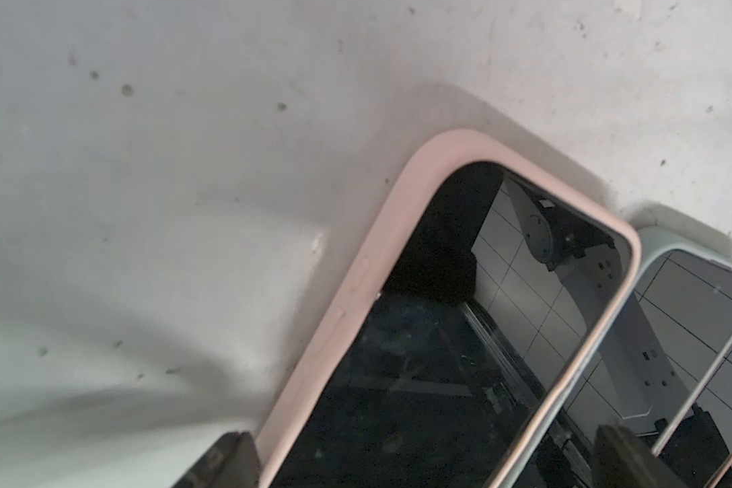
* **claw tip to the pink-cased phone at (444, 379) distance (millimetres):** 24
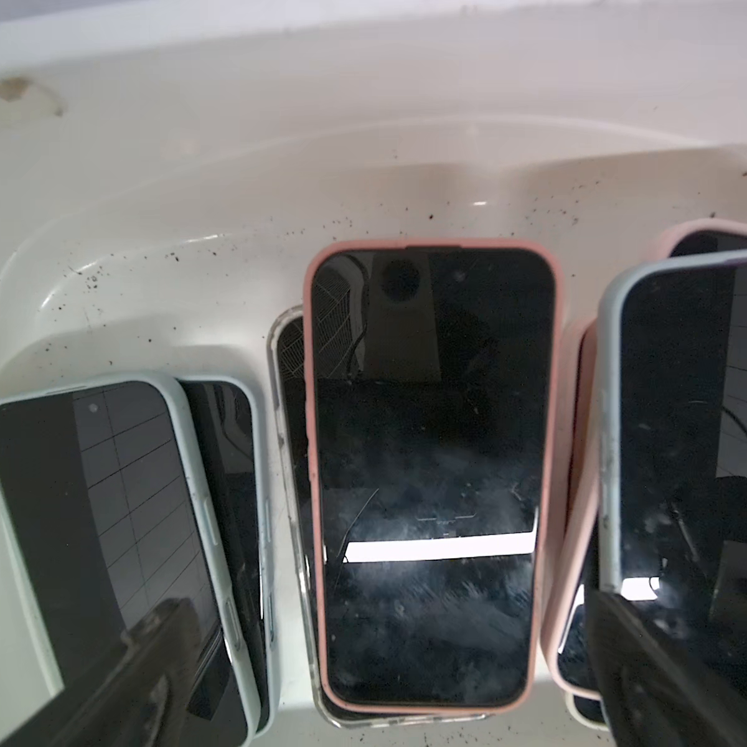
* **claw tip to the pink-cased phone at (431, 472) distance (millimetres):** 45
